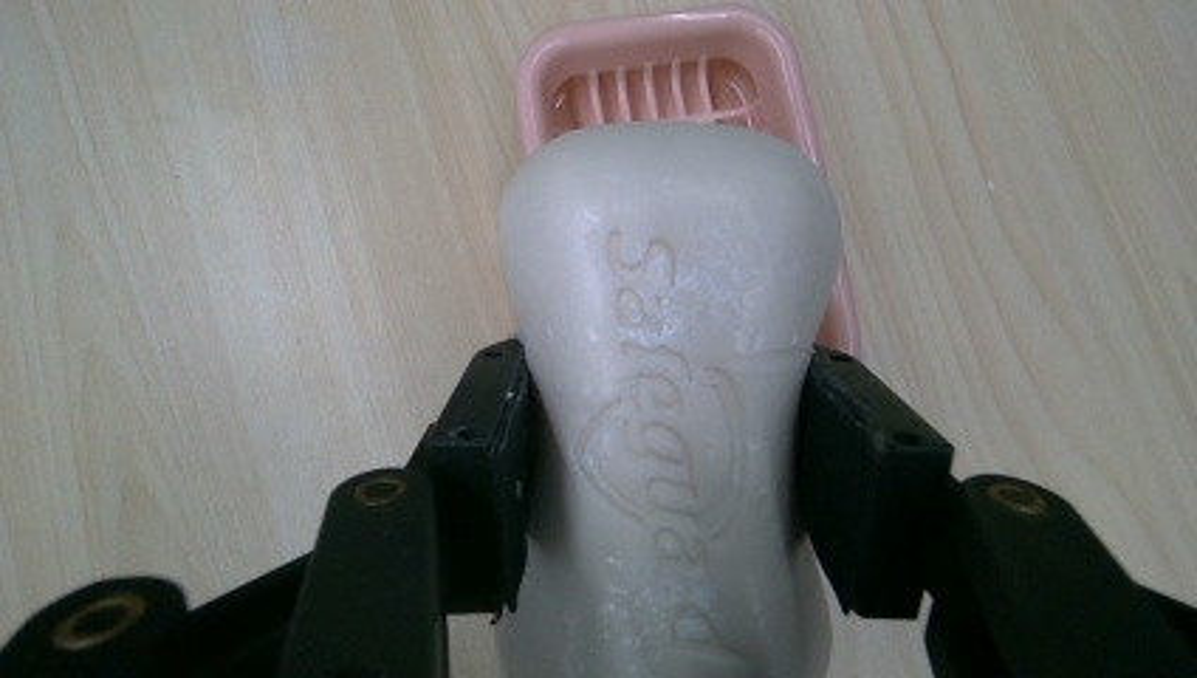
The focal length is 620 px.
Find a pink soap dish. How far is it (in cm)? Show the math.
Location: (695, 63)
Endpoints: (517, 77), (802, 85)
Size in pixels = √((802 - 517)² + (85 - 77)²) = 285 px
True size ≈ 8.3 cm
Distance = focal length · true size / size in pixels = 620 · 8.3 / 285 = 18.1 cm
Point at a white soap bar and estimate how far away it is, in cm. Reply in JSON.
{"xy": [670, 218], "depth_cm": 7.0}
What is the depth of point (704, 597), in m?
0.068
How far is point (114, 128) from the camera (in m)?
0.198
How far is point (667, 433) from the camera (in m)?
0.069
